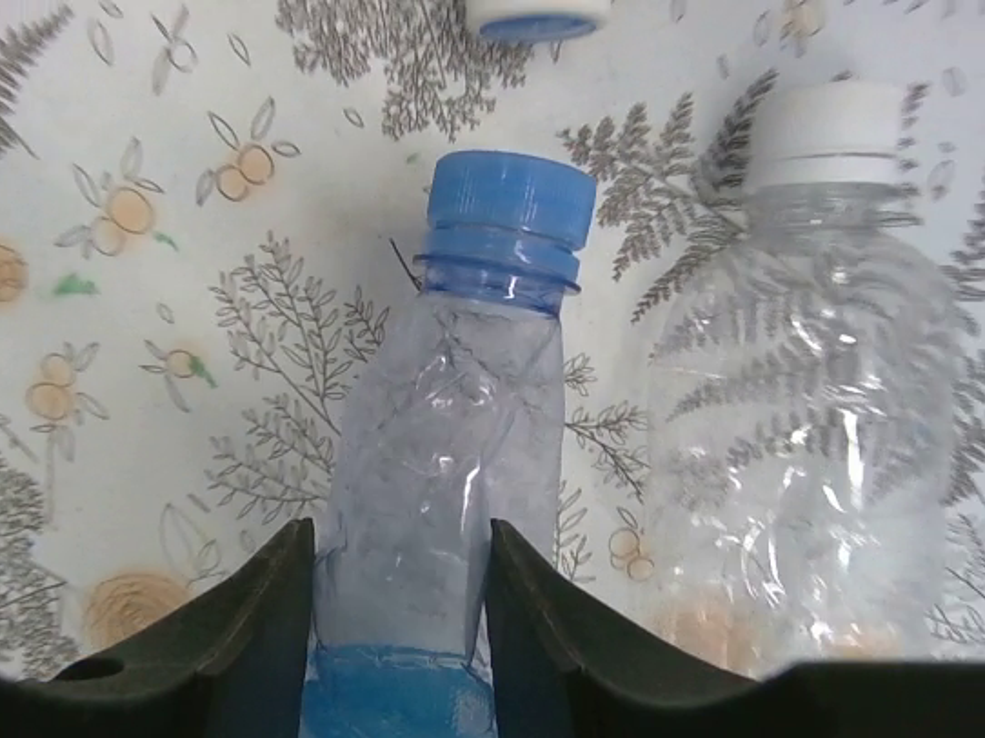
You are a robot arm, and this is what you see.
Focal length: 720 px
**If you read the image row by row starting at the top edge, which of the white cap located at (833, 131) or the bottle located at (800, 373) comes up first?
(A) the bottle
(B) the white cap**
(B) the white cap

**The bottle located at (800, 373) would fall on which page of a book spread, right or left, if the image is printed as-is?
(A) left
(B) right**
(B) right

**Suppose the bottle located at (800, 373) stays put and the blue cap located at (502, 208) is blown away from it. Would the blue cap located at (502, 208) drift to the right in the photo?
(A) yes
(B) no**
(B) no

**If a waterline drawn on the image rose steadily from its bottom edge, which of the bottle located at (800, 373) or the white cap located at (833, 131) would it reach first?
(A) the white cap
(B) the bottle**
(B) the bottle

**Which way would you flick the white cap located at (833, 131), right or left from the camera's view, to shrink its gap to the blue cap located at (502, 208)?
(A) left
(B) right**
(A) left

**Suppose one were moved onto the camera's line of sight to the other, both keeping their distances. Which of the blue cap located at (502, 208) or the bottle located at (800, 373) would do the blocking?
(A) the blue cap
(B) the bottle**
(A) the blue cap

